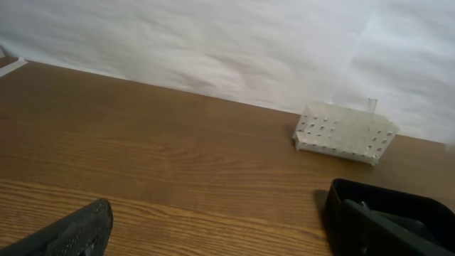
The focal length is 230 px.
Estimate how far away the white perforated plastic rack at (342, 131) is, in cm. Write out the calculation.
Physical size ≈ 18.3 cm
Edge pixels: (298, 123), (389, 142)
Size in the image = sqrt((389 - 298)^2 + (142 - 123)^2) = 93 px
Depth = focal length * physical size / size in the image = 230 * 18.3 / 93 = 45.3 cm
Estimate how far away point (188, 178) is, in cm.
35.5
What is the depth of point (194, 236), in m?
0.274
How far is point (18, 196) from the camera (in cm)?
27.3
